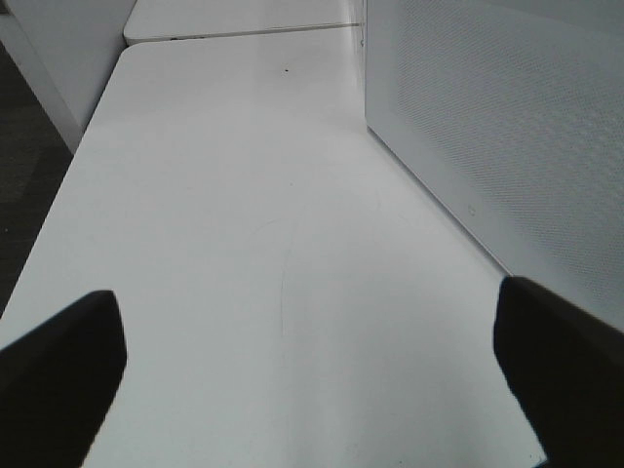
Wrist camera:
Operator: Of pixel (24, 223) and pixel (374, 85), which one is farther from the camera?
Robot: pixel (24, 223)
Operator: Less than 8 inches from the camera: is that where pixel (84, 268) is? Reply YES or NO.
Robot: NO
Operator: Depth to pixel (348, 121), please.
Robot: about 22.1 inches
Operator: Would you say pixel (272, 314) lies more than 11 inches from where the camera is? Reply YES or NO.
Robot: YES
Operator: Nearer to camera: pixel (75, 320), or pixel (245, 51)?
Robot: pixel (75, 320)
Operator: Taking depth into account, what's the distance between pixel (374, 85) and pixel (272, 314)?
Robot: about 9.9 inches
